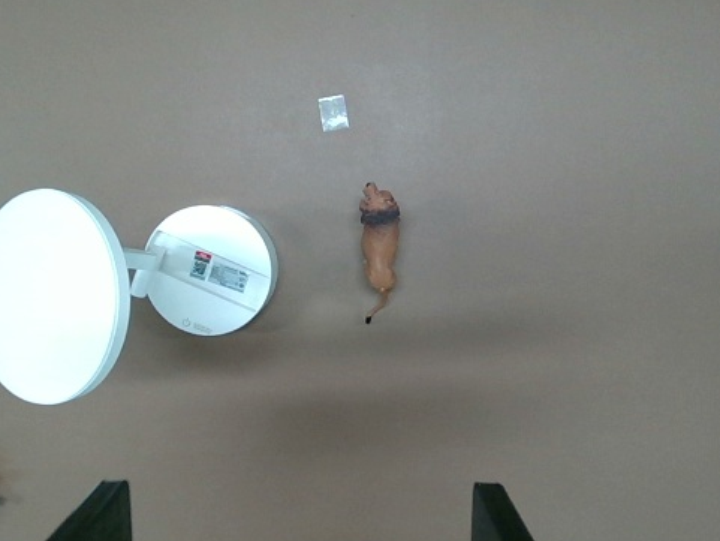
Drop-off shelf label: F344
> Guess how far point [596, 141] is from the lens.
From where the picture was taken, point [596, 141] is about 0.53 metres away.
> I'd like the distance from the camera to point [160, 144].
Looking through the camera, point [160, 144] is about 0.53 metres away.
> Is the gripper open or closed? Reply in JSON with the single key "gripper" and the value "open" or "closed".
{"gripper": "open"}
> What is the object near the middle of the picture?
It is a small brown animal figurine that looks like a lion.
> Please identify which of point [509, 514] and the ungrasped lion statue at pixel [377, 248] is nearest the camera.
Between point [509, 514] and the ungrasped lion statue at pixel [377, 248], the lens is nearest to point [509, 514].
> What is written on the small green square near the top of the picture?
The small square near the top is silvery and shiny rather than green, and no writing can be made out on it.
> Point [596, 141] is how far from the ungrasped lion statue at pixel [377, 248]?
Between the ungrasped lion statue at pixel [377, 248] and point [596, 141], the distance is 0.22 metres.
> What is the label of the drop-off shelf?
The drop-off shelf label is F344.
